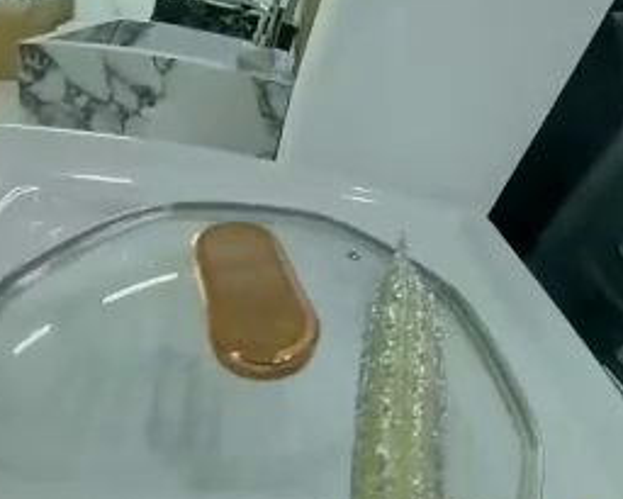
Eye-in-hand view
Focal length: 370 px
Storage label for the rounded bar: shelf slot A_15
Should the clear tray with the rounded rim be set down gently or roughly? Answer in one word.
Gently
Between pixel (x=337, y=449) and the spot at (x=400, y=446), what's the distance, in inches?
roughly 3.9 inches
Less than 20 inches between the lens and pixel (x=247, y=130)?
no
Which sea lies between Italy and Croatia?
The Adriatic Sea
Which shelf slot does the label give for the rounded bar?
The label gives shelf slot A_15.
For the spot at (x=400, y=446) and pixel (x=317, y=410), whose distance to the camera is larger?
pixel (x=317, y=410)
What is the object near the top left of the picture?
A marble-patterned block or box
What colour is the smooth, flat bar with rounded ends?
The bar is a shiny copper colour.
